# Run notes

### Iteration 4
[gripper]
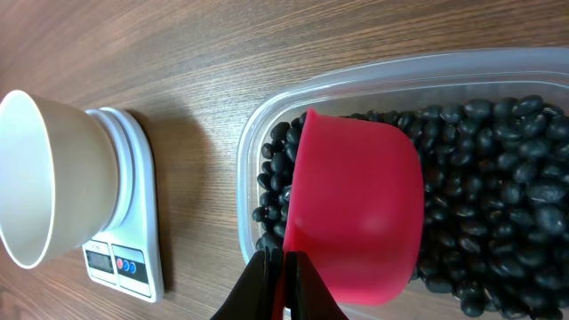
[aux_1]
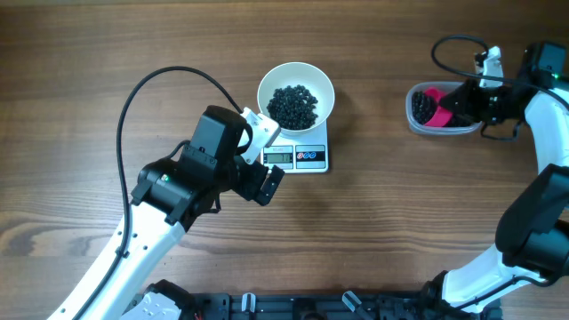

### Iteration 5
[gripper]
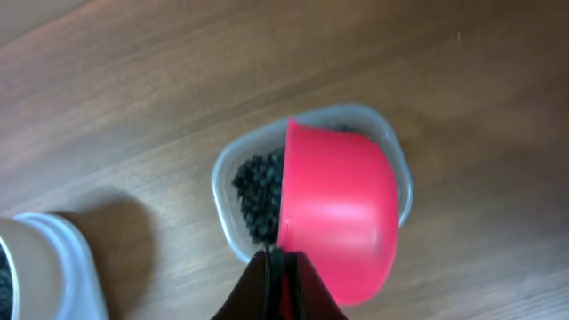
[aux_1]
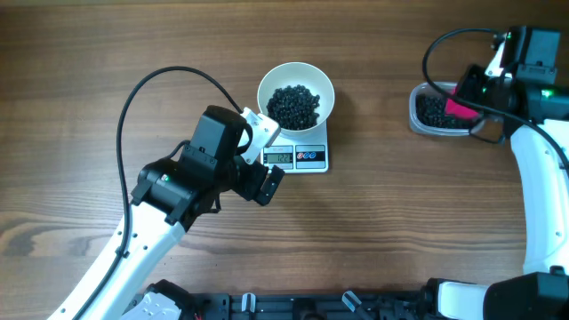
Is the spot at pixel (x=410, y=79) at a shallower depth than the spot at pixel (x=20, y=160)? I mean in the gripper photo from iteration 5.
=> yep
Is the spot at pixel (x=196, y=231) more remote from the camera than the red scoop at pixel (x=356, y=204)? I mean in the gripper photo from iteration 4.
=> yep
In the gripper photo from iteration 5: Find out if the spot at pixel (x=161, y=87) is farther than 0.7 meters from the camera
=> nope
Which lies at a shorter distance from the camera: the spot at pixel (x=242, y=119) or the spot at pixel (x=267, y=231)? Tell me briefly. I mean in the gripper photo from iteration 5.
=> Should be the spot at pixel (x=267, y=231).
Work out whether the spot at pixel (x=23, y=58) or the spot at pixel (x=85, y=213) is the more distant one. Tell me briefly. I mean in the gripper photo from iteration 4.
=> Looks like the spot at pixel (x=23, y=58).
